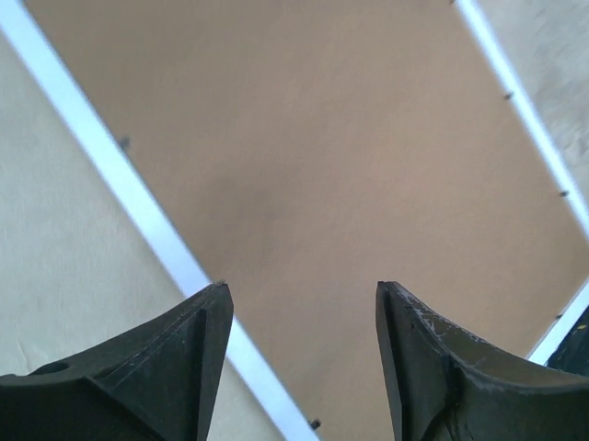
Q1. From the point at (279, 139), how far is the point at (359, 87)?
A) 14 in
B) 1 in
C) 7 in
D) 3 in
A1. D) 3 in

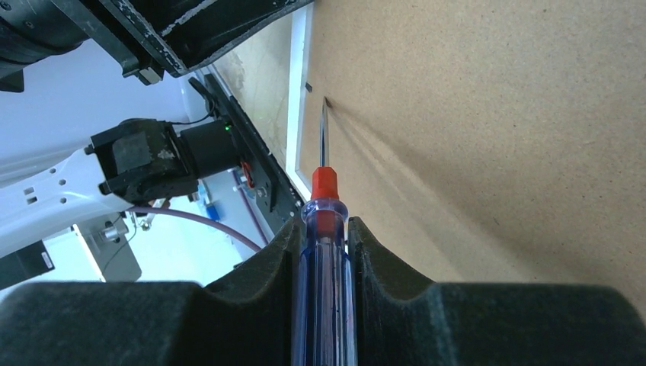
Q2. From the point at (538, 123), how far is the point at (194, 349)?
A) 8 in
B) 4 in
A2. B) 4 in

